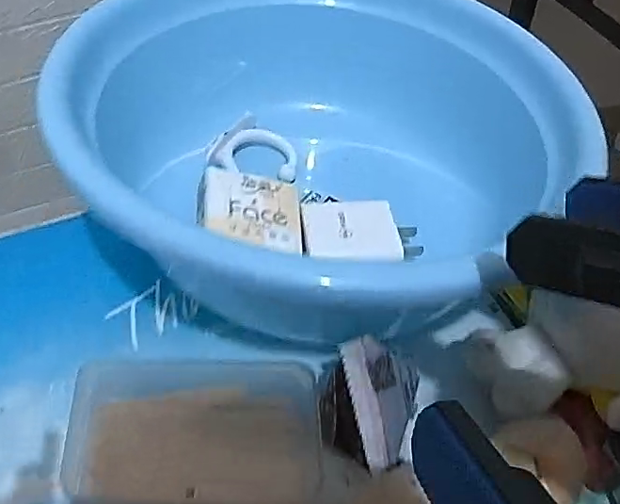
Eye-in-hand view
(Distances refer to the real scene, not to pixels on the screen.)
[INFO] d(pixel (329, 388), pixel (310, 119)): 191 mm
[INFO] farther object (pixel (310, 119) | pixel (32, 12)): pixel (32, 12)
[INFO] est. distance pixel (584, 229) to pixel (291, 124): 243 mm
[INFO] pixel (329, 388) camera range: 218 mm
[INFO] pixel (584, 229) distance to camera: 133 mm
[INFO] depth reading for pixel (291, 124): 350 mm
